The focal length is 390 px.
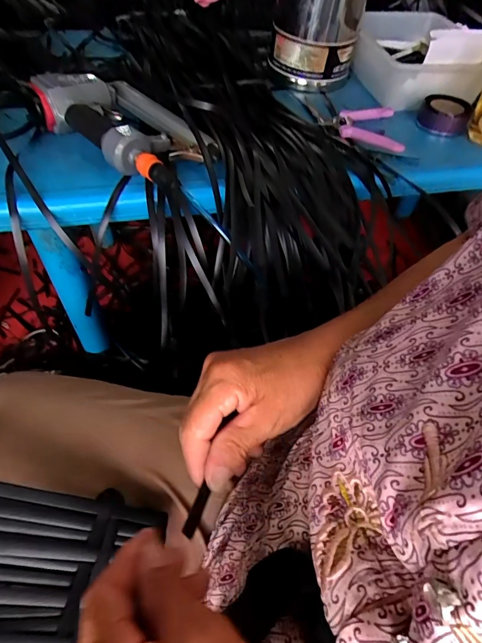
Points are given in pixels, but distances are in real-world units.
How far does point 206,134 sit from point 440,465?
507 millimetres

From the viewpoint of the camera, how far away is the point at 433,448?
15.6 centimetres

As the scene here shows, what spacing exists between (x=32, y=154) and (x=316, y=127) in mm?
416

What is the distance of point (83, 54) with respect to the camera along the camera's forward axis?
71.7cm

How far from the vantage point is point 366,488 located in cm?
19.8

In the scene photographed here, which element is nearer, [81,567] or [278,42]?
[81,567]

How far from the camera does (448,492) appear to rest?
0.128 metres

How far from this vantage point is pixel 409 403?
0.590 ft

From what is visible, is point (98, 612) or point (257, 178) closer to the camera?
point (98, 612)

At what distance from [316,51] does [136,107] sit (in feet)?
1.098

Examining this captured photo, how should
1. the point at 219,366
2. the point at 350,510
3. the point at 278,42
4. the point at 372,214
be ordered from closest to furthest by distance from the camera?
the point at 350,510
the point at 219,366
the point at 372,214
the point at 278,42

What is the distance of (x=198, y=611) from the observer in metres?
0.176

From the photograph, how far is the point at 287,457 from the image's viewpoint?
269 mm

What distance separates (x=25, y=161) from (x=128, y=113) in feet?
0.538

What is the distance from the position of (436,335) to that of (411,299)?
44mm

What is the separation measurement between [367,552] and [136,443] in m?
0.229

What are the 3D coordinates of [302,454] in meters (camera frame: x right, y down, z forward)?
(0.040, 0.087, 0.256)

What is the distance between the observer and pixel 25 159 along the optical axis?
0.515 meters

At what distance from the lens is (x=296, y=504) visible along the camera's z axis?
0.235 m

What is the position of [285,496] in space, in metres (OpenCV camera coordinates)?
(0.028, 0.109, 0.246)

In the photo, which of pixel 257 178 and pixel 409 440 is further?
pixel 257 178

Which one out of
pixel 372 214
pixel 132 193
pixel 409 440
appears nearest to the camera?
pixel 409 440

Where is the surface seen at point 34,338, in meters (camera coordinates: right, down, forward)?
(-0.489, 0.041, 0.930)
